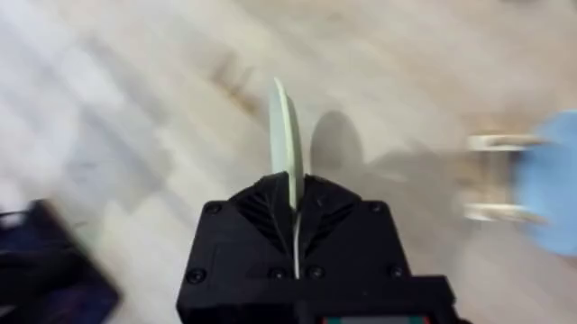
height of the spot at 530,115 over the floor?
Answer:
approx. 0.0cm
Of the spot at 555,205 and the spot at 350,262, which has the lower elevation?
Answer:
the spot at 555,205
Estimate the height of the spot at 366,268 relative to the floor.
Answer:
approx. 27.2cm
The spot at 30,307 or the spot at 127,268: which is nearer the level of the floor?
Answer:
the spot at 127,268
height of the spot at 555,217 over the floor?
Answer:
approx. 6.4cm
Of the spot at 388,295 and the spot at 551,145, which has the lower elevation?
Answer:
the spot at 551,145
